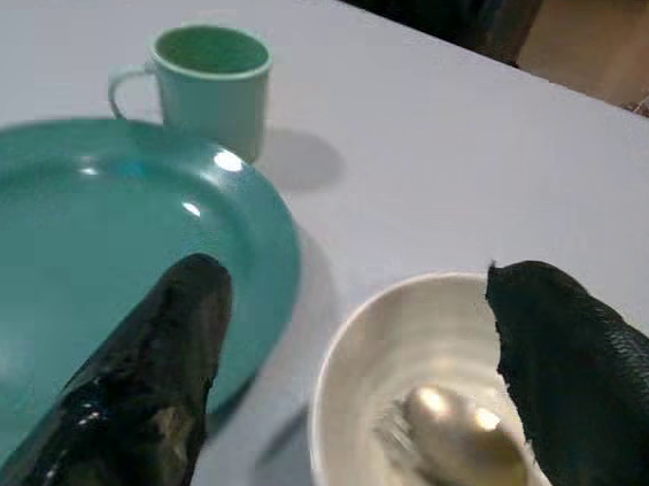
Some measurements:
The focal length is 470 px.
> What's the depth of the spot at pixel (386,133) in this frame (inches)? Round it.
Estimated at 15 in.
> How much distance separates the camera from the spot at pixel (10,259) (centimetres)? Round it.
I'd say 24 cm.
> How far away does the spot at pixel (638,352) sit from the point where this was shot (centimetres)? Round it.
I'd estimate 6 cm.
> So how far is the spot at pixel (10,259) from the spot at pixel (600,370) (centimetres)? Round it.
My estimate is 27 cm.
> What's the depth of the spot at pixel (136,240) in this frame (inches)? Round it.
It's roughly 10 in from the lens.
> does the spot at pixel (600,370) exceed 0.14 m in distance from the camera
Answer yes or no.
No
